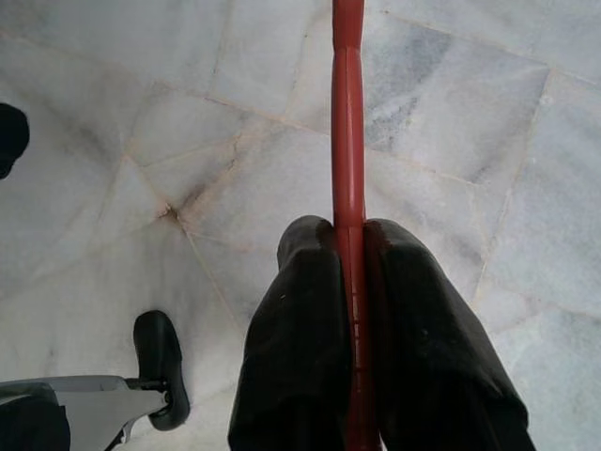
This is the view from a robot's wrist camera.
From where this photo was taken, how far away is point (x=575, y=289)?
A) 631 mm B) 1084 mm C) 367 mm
A)
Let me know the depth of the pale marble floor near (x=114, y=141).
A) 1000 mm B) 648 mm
B)
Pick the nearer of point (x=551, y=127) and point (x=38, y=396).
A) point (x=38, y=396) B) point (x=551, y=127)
A)
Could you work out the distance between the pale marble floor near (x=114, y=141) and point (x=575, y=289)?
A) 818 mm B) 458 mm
A)
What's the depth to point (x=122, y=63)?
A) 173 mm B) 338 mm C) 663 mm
C)
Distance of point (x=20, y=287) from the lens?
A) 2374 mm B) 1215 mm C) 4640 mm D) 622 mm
D)
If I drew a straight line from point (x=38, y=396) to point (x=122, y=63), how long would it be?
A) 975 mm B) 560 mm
B)
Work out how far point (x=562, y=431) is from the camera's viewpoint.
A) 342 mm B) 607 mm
B)
